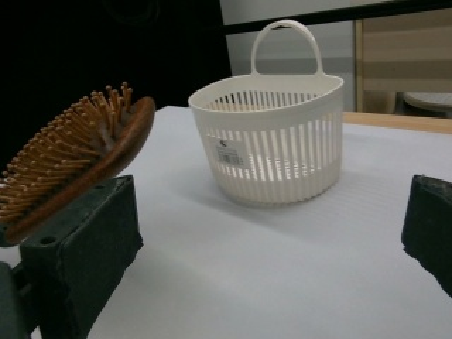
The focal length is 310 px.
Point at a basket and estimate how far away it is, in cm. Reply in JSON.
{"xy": [269, 116], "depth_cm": 24.7}
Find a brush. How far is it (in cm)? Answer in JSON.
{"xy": [81, 150], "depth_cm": 18.6}
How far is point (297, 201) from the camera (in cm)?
29.5
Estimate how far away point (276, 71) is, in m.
1.654
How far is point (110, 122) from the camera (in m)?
0.190
